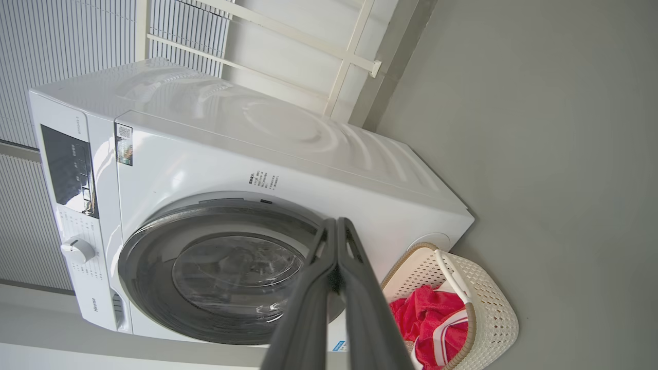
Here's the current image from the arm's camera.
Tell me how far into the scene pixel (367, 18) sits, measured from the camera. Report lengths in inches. About 45 in.
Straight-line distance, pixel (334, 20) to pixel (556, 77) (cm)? About 100 cm.
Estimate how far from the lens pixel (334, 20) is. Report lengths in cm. About 115 cm.
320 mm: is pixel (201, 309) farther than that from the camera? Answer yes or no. Yes.
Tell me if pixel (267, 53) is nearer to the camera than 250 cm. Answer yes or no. Yes.
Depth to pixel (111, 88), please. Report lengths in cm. About 44 cm.
